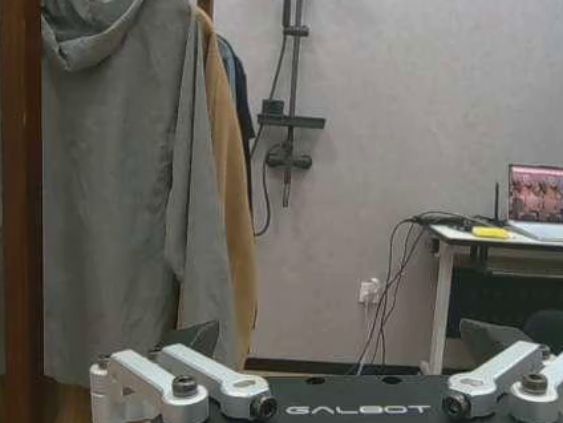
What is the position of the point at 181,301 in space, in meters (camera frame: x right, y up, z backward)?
(-0.141, -0.128, -0.756)

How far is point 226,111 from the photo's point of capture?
0.835 m

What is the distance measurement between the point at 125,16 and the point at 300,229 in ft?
5.225

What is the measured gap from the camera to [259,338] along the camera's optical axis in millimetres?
2316

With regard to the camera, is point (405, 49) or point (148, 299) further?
point (405, 49)

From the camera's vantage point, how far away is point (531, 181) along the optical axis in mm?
2006

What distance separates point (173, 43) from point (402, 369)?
1.892 metres

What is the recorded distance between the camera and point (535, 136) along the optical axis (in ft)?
7.128

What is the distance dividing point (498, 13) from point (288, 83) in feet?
3.021

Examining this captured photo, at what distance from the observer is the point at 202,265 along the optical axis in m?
0.746

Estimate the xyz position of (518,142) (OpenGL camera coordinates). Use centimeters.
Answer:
(101.8, 29.4, -217.9)

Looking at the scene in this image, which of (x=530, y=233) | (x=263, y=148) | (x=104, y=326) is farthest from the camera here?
(x=263, y=148)

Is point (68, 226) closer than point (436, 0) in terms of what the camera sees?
Yes

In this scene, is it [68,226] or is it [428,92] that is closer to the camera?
[68,226]

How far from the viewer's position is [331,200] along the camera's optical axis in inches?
88.17

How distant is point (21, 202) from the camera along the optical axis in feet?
2.310

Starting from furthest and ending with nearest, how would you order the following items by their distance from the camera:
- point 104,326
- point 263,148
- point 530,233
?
point 263,148, point 530,233, point 104,326

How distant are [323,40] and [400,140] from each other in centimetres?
52.5

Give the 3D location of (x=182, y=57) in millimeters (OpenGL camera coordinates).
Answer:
(-140, 219, -755)

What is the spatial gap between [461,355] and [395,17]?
1458mm

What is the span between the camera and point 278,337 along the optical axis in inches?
91.45

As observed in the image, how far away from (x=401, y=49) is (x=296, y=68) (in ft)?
1.470

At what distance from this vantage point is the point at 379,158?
2.210 m
